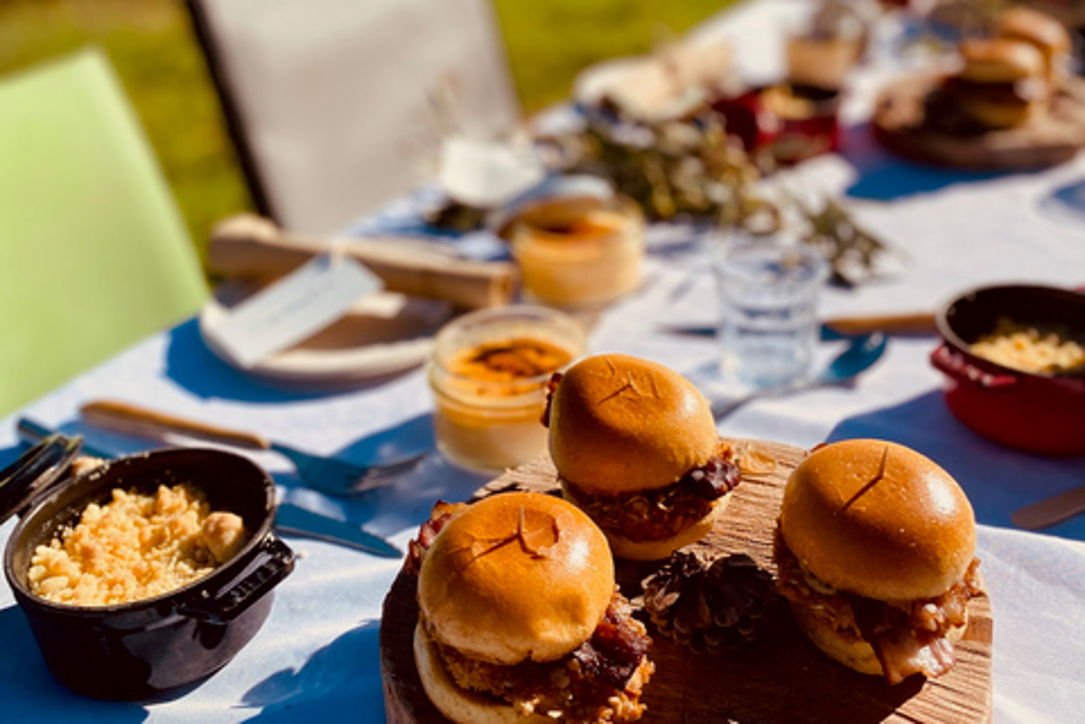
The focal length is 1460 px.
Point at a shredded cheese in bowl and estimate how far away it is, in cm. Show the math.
Pixel: (134, 548)
Edge pixels: (28, 578), (240, 519)
Size in the image = sqrt((240 - 28)^2 + (578 - 519)^2) = 220 px
True size: about 9.0 cm
Distance = focal length * true size / size in the image = 1460 * 9.0 / 220 = 59.7 cm
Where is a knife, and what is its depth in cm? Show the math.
Pixel: (283, 514)
Edge pixels: (16, 424), (401, 555)
Size in the image = sqrt((401 - 16)^2 + (555 - 424)^2) = 407 px
True size: about 18.4 cm
Distance = focal length * true size / size in the image = 1460 * 18.4 / 407 = 66.0 cm
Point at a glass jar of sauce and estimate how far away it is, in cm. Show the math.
Pixel: (498, 383)
Edge pixels: (457, 464), (536, 306)
Size in the image = sqrt((536 - 457)^2 + (464 - 306)^2) = 177 px
True size: about 8.7 cm
Distance = focal length * true size / size in the image = 1460 * 8.7 / 177 = 71.8 cm
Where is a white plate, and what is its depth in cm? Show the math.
Pixel: (340, 342)
Edge pixels: (204, 340), (432, 338)
Size in the image = sqrt((432 - 204)^2 + (340 - 338)^2) = 228 px
True size: about 12.7 cm
Distance = focal length * true size / size in the image = 1460 * 12.7 / 228 = 81.3 cm
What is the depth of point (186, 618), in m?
0.564
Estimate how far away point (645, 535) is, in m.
0.596
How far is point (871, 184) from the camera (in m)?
0.997
